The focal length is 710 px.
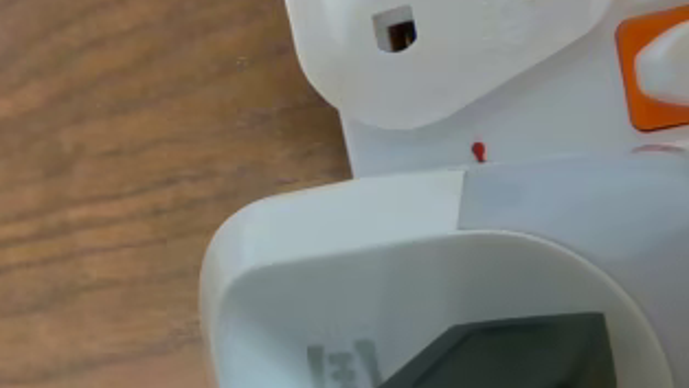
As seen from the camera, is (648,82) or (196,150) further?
(196,150)

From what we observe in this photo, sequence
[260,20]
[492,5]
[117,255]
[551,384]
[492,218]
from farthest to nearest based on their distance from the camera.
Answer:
1. [117,255]
2. [260,20]
3. [492,5]
4. [492,218]
5. [551,384]

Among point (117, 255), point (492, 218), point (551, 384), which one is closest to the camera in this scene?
point (551, 384)

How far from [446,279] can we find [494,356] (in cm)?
1.6

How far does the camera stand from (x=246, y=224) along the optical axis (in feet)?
0.296

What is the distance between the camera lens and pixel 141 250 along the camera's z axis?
16.3 cm

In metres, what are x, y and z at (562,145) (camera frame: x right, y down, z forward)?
(0.031, -0.007, 0.100)

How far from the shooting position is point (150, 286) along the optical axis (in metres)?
0.163

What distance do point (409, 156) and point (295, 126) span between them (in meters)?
0.041

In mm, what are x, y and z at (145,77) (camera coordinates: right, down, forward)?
(-43, -25, 156)

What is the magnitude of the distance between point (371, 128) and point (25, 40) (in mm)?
100

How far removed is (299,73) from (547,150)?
0.192ft

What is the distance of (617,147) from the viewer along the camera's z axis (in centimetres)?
9.8

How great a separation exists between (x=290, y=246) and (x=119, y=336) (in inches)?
3.93

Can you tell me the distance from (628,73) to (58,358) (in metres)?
0.148

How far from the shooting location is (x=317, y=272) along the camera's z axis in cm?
8.3

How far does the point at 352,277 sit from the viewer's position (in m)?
0.081

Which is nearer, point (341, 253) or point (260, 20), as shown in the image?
point (341, 253)

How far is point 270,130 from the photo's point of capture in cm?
14.6

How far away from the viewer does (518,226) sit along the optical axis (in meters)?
0.073

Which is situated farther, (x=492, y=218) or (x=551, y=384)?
(x=492, y=218)

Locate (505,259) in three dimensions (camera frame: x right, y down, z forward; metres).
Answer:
(0.017, 0.007, 0.072)

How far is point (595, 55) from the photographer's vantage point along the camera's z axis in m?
0.096
